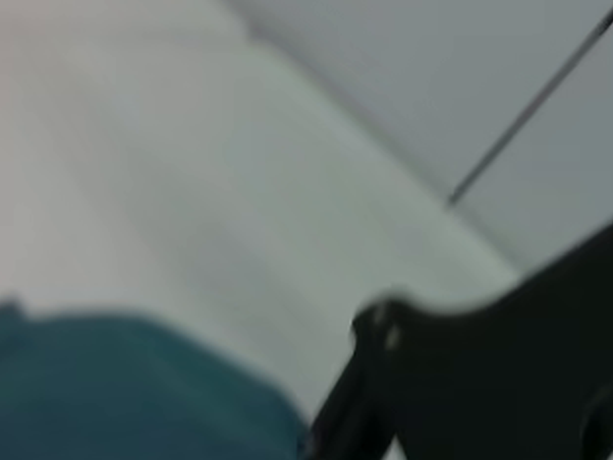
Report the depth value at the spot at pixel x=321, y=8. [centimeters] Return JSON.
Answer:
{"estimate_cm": 86.1}
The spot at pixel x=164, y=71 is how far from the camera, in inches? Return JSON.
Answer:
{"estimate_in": 27.6}
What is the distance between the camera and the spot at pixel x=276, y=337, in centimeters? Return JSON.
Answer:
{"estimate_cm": 53.7}
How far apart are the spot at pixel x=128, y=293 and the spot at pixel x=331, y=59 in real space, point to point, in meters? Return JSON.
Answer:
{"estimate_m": 0.416}
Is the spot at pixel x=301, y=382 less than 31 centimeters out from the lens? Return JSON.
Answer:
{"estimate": false}
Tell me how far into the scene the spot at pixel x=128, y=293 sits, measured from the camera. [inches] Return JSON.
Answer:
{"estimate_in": 19.1}
